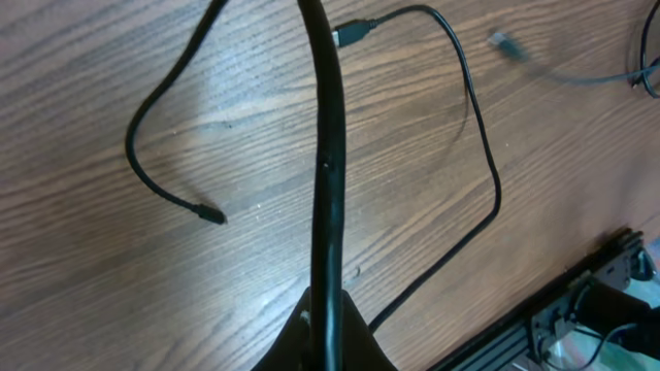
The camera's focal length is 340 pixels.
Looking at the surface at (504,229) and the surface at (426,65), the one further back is the surface at (504,229).
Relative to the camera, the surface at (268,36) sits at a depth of 26.1 centimetres.
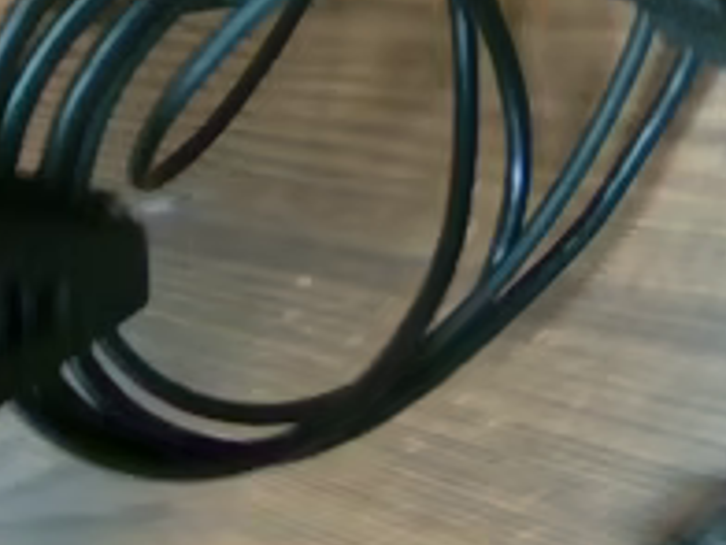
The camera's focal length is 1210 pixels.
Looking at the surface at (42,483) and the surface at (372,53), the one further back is the surface at (42,483).
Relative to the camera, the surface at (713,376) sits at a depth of 24.9 centimetres.
